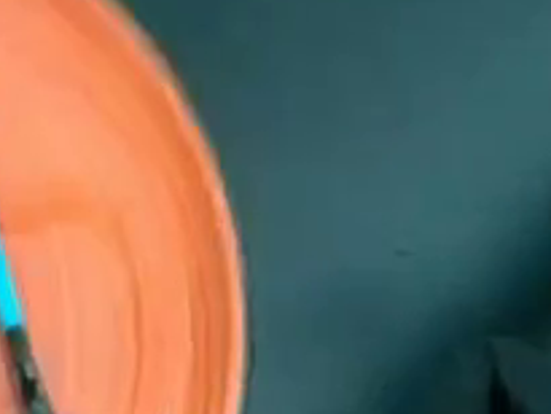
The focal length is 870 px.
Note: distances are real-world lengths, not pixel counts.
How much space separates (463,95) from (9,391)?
0.664ft

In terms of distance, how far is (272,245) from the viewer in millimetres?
296

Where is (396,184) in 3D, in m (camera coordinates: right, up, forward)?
(0.046, 0.009, 0.320)

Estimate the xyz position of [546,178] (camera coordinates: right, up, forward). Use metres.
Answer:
(0.113, 0.012, 0.344)

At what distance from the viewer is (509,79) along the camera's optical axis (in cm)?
35.5

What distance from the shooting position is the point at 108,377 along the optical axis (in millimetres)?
253

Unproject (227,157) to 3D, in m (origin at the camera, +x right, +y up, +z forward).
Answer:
(-0.015, 0.017, 0.302)

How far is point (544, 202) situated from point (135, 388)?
0.595 ft

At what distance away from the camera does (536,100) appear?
0.356 meters

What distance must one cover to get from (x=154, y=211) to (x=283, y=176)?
0.183 feet

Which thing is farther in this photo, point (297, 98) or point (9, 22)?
point (297, 98)

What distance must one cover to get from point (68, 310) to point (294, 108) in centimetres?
11.0

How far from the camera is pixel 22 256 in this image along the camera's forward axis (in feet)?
0.849

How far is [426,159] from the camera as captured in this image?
1.077 feet

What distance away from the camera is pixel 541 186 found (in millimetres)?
343

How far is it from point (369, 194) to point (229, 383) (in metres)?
0.097

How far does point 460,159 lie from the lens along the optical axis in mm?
334

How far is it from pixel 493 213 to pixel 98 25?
161 mm

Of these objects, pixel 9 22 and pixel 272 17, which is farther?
pixel 272 17

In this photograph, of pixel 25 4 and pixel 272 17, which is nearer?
pixel 25 4

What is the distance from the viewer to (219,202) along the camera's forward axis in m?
0.270
